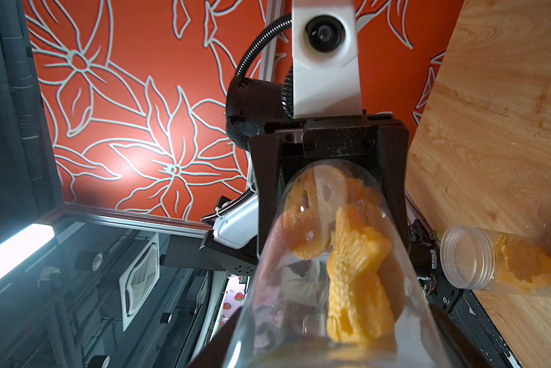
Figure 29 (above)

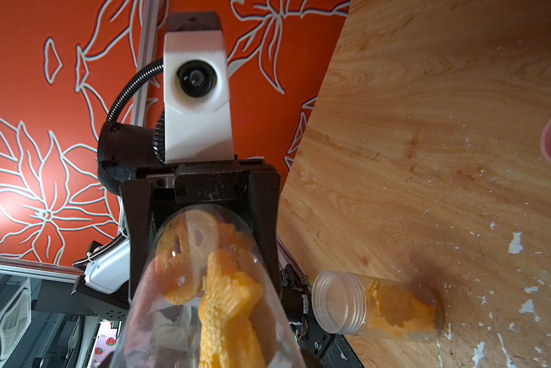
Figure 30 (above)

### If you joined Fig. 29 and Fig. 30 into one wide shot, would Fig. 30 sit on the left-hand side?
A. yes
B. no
B

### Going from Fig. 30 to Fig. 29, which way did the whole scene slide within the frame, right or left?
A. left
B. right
B

